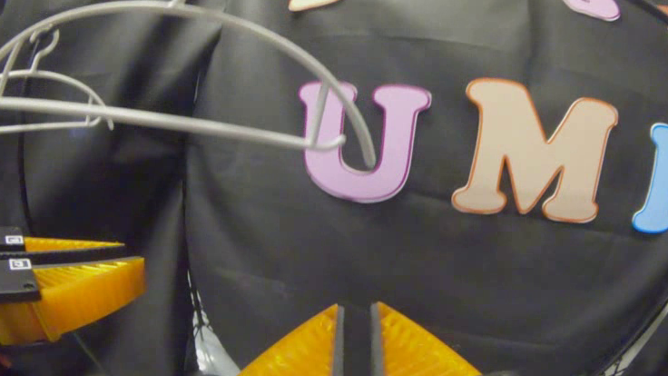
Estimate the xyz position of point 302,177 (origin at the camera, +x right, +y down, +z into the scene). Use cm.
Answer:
(-6.7, -2.5, 61.8)

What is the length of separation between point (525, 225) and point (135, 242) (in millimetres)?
895

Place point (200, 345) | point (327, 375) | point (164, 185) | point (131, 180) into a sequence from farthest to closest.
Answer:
1. point (200, 345)
2. point (164, 185)
3. point (131, 180)
4. point (327, 375)

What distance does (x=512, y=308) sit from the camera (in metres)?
0.508

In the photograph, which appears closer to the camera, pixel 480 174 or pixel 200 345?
pixel 480 174

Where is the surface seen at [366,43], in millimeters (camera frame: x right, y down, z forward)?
(63, -348, 540)

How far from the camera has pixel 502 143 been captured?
0.459 m

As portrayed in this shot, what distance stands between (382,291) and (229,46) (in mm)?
791

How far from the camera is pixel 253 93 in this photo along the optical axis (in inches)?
25.39

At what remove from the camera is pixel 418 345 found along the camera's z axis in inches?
3.42

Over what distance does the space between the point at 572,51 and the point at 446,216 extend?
0.504 m

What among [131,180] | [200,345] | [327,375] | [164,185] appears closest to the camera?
[327,375]

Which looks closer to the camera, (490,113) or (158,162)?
(490,113)

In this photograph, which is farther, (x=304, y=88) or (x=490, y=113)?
(x=304, y=88)

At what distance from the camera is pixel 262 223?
658 millimetres

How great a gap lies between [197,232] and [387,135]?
562mm

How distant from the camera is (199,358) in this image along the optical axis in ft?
2.935

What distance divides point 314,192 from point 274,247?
182 mm

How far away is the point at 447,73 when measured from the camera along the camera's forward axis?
1.588 feet

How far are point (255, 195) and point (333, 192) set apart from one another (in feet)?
0.616

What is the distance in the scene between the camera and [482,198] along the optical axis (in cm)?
49.2

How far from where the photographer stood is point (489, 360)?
54.4 cm

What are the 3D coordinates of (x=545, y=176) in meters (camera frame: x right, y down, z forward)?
(0.399, -0.025, 0.444)
